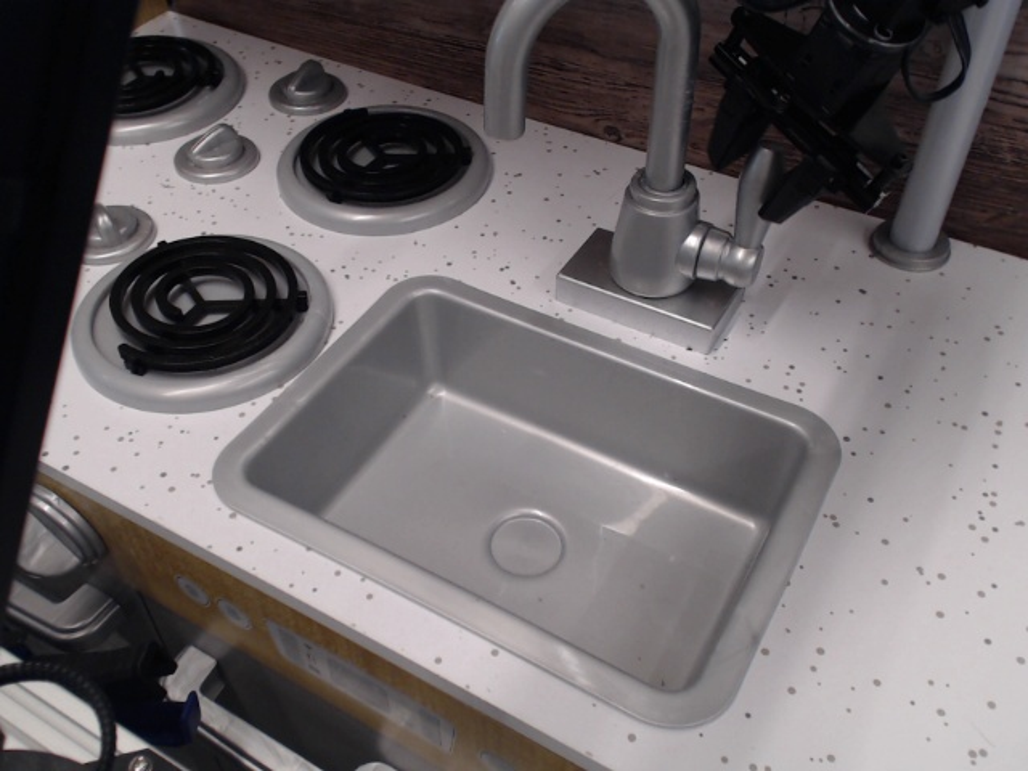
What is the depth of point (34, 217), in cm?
14.9
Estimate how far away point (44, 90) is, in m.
0.140
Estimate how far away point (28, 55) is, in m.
0.136
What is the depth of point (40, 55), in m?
0.137
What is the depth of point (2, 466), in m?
0.168
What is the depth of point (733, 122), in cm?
45.1
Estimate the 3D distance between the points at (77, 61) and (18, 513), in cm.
8.2
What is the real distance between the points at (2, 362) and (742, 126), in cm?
37.5
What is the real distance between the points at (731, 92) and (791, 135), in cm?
3.3
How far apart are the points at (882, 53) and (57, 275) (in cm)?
32.6
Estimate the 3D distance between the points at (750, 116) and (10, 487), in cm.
37.9
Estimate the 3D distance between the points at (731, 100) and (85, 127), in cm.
35.1
